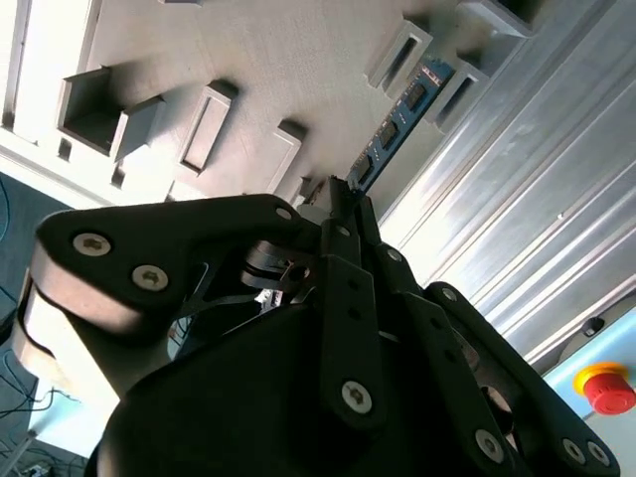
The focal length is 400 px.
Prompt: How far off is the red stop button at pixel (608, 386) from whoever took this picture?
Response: Around 26.6 cm

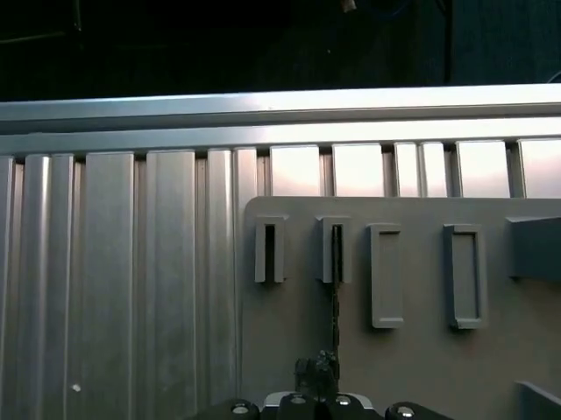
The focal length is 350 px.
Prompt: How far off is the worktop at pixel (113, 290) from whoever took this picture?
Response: Around 21.2 cm

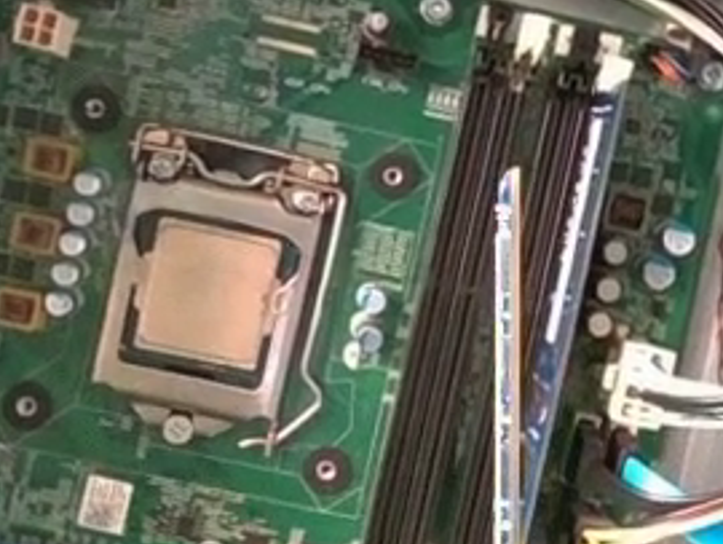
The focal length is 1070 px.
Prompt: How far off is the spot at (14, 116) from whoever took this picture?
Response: Around 26.6 cm

